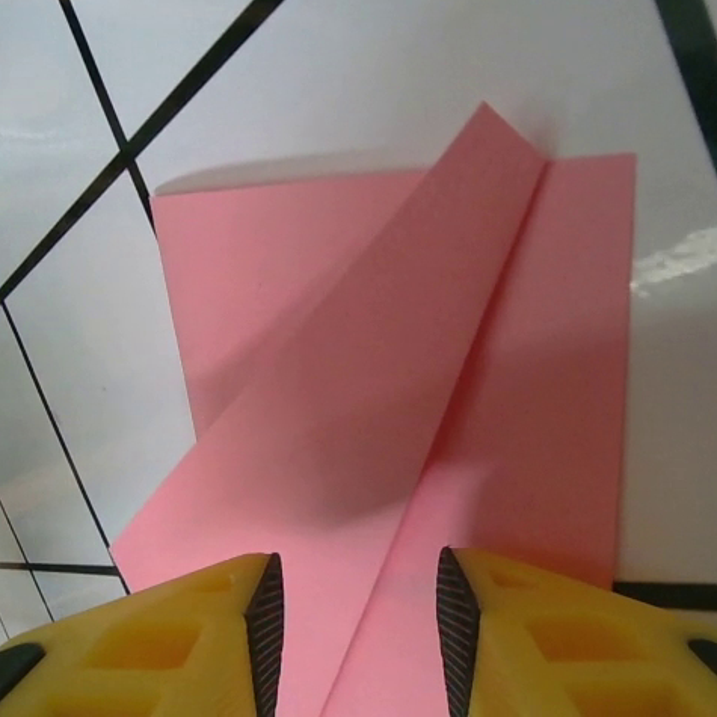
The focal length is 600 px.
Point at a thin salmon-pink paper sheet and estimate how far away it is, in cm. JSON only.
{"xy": [370, 332], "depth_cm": 9.8}
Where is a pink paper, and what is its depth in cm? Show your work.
Location: (521, 482)
Edges: (443, 422), (618, 493)
Size in the image = √((618 - 443)² + (493 - 422)²) = 189 px
Physical size ≈ 2.7 cm
Depth = focal length × physical size / size in the image = 600 × 2.7 / 189 = 8.6 cm
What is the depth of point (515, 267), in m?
0.08
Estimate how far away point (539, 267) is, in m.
0.08
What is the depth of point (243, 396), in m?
0.12
